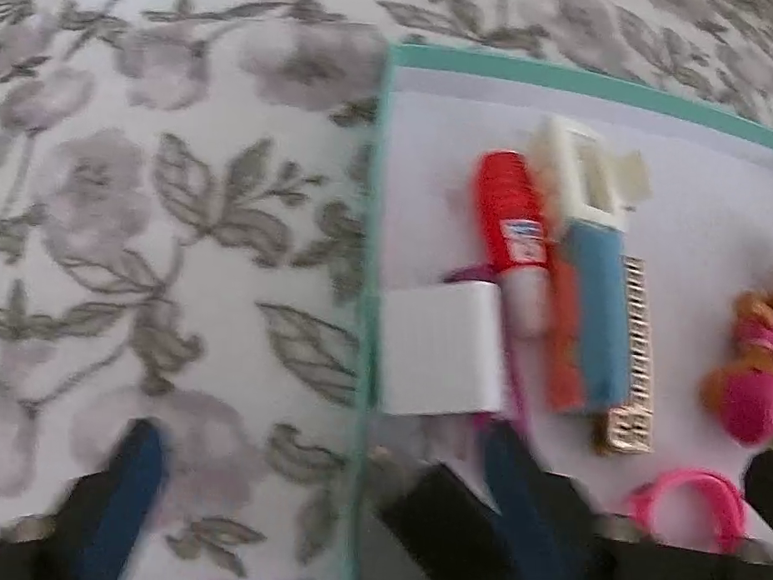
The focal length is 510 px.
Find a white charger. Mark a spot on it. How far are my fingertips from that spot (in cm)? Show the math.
Where the fingertips would meet: pixel (319, 426), depth ≈ 13.1 cm
White charger: pixel (440, 338), depth ≈ 15.8 cm
Forward = object depth - fingertip depth = 15.8 - 13.1 = 2.7 cm
Right of the fingertips ≈ 3.8 cm
Down from the fingertips ≈ -2.0 cm
Distance = sqrt(forward^2 + right^2 + down^2) = sqrt(2.7^2 + 3.8^2 + (-2.0)^2) = 5.1 cm
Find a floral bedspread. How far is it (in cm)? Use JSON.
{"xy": [47, 184], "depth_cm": 22.6}
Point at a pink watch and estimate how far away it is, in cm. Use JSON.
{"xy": [727, 504], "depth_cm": 14.8}
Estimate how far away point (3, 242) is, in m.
0.216
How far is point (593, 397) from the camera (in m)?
0.147
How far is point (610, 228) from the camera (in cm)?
16.6
